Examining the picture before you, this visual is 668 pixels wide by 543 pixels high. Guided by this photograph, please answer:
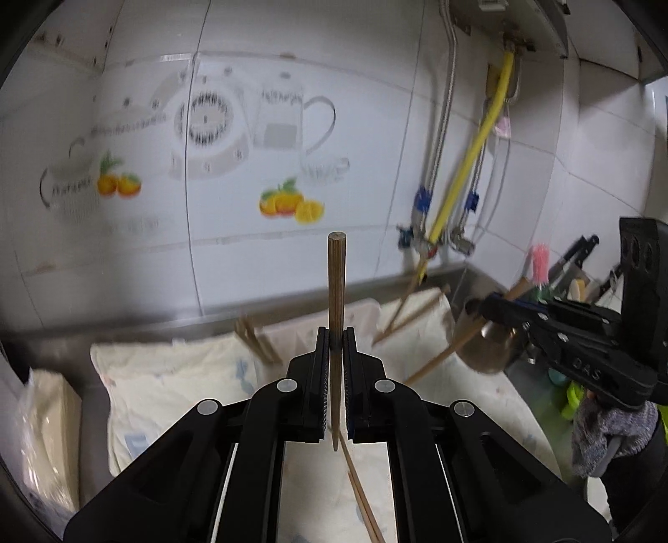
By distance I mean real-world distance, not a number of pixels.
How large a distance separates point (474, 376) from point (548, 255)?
1.108ft

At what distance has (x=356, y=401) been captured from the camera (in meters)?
0.072

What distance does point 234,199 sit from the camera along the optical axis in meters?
0.309

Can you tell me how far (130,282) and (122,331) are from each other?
0.079 meters

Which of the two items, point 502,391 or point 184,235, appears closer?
point 184,235

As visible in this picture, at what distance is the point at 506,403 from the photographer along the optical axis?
14.97 inches

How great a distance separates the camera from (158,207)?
261 mm

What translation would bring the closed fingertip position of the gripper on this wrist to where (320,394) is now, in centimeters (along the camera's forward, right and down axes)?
(-5.5, -0.5, 0.5)

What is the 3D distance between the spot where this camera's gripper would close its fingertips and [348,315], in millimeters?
255

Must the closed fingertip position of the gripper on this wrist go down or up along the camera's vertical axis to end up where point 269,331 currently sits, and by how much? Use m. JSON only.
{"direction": "down", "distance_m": 0.043}

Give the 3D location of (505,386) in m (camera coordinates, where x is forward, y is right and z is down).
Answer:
(0.421, 0.362, 0.248)

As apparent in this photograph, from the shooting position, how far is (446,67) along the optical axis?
0.335 m

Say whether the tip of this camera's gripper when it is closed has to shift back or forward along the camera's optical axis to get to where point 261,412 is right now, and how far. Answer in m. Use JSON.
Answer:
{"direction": "back", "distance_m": 0.068}

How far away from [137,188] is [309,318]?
0.287 meters

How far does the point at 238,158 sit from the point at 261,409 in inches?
11.88

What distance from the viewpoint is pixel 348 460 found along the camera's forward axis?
11.34 inches

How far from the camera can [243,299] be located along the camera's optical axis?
0.394 m

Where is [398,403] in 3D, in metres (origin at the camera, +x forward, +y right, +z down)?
(0.068, 0.019, 0.039)

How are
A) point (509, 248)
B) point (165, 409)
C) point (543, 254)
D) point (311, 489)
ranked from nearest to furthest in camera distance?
point (311, 489) < point (165, 409) < point (543, 254) < point (509, 248)

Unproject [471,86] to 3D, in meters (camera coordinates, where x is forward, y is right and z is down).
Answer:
(0.379, 0.282, -0.383)

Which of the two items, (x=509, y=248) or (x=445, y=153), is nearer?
(x=445, y=153)

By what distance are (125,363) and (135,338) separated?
0.046m

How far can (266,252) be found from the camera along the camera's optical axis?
37.3 cm

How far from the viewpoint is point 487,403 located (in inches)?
15.12

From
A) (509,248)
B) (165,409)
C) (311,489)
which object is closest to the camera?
(311,489)

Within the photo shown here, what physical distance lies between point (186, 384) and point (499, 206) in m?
0.762

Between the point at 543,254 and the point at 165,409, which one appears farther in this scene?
the point at 543,254
